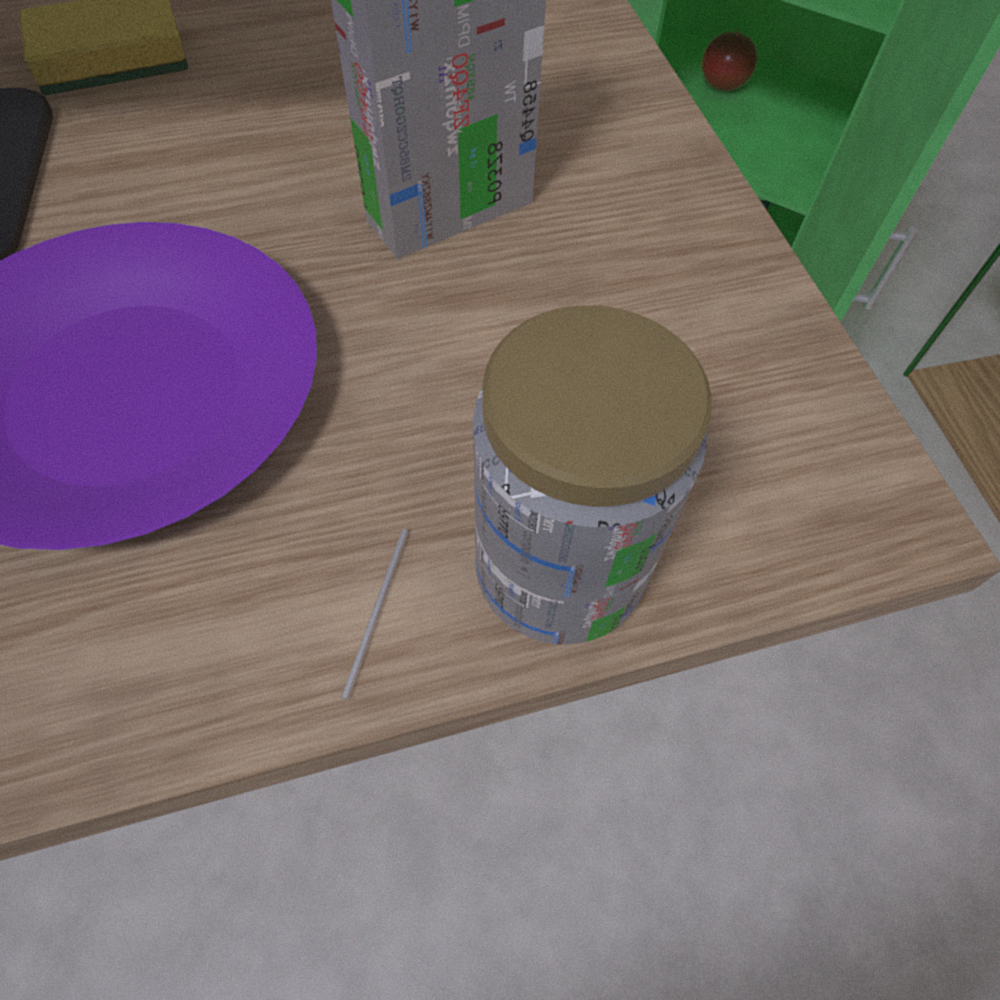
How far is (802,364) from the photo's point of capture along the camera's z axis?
414 millimetres

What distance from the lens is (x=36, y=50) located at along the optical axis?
50.1cm

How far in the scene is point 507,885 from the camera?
2.888 feet

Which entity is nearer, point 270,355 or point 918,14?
point 270,355

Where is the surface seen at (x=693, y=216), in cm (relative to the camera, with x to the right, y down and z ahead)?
(11.9, -17.4, 47.2)

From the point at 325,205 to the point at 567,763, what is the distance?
723 millimetres

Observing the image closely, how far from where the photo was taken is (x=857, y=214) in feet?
2.83

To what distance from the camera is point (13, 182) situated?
1.508 ft

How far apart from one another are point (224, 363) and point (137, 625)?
0.472 ft

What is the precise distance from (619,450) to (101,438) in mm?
277

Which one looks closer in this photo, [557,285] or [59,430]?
[59,430]

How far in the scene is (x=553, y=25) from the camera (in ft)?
1.88

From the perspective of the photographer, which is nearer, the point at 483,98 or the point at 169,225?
the point at 483,98

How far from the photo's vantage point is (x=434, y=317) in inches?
16.77

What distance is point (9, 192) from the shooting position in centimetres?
45.5

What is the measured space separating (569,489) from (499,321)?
0.737 ft

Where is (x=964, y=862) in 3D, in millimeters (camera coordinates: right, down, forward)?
(547, 427, 902)
